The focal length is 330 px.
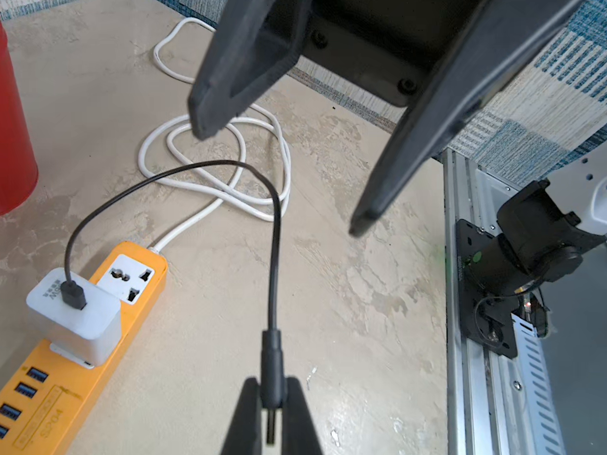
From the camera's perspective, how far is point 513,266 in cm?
42.5

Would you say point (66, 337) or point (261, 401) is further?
point (66, 337)

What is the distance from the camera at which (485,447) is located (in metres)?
0.342

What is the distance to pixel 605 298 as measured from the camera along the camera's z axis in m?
0.570

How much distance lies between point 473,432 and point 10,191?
1.578 feet

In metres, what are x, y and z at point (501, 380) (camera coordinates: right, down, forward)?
(0.219, 0.159, 0.399)

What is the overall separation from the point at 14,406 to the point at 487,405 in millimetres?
413

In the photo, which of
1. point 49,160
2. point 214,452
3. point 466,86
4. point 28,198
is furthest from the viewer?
point 49,160

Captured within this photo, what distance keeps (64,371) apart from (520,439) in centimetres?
41.5

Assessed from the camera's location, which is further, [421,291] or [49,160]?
[421,291]

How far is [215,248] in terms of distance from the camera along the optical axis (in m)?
0.345

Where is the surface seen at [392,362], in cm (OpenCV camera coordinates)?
(8.9, 12.8, 35.4)

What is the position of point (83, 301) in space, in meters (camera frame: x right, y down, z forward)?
(-0.133, 0.042, 0.190)

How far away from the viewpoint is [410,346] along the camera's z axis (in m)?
0.375

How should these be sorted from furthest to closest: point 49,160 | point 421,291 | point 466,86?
point 421,291
point 49,160
point 466,86

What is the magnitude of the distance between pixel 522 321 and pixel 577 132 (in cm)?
38.1

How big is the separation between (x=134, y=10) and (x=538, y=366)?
0.804m

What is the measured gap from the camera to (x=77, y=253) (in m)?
0.286

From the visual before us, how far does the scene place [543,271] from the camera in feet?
1.282

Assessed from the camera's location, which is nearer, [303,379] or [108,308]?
[108,308]

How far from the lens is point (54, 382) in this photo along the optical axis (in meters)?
0.208

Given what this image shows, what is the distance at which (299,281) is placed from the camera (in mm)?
364

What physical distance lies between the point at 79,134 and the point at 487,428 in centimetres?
52.8
